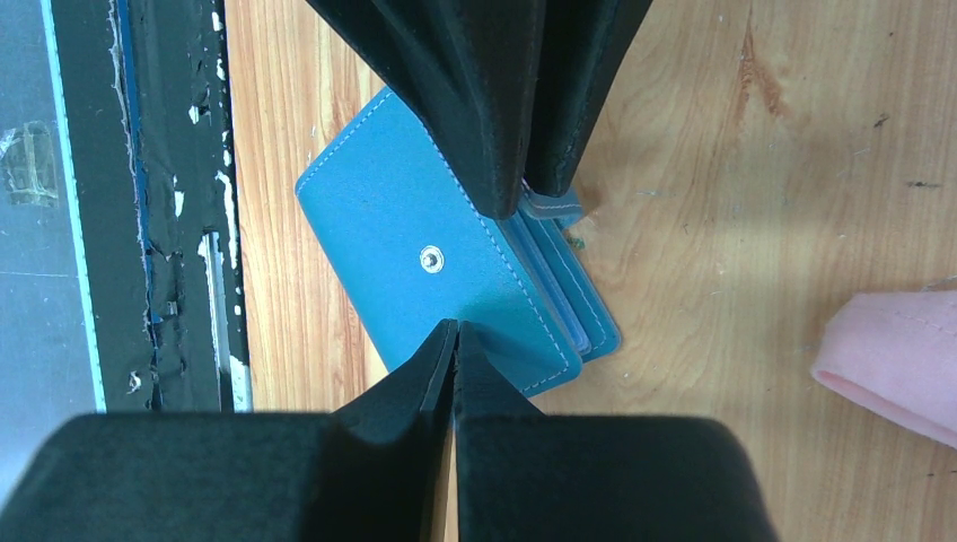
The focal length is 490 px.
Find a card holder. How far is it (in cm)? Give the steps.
Pixel: (433, 264)
Endpoints: (380, 93), (538, 392)
Span in the image = √((538 - 380)² + (392 - 93)²) = 338 px
Real span ≈ 10.3 cm
Distance = focal length · real span / span in the image = 490 · 10.3 / 338 = 14.9 cm
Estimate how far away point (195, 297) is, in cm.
24.2
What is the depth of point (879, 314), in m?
0.117
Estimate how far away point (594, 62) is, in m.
0.082
